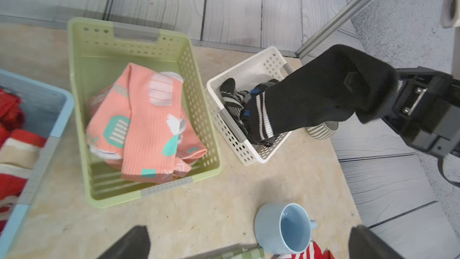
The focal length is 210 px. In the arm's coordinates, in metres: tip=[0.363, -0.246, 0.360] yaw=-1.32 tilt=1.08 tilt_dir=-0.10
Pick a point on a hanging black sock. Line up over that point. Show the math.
Hanging black sock: pixel (318, 91)
Where the gripper would land: (132, 235)
Error right in the picture: about 0.128 m
Error up in the picture: about 0.142 m
Picture right, in the arm's axes = (cos(yaw), sin(yaw)) = (cos(-1.32), sin(-1.32)) = (0.248, -0.969)
Picture up, in the arm's axes = (-sin(yaw), cos(yaw)) = (0.969, 0.248)
Move = error right * picture right + error up * picture up = 0.128 * (0.248, -0.969) + 0.142 * (0.969, 0.248) = (0.169, -0.089) m
New position = tip + move = (0.363, -0.246) + (0.169, -0.089) = (0.532, -0.335) m
Distance to move = sqrt(0.169^2 + (-0.089)^2) = 0.191 m
Lined up to begin with (within 0.02 m)? 0.191 >= 0.02, so no
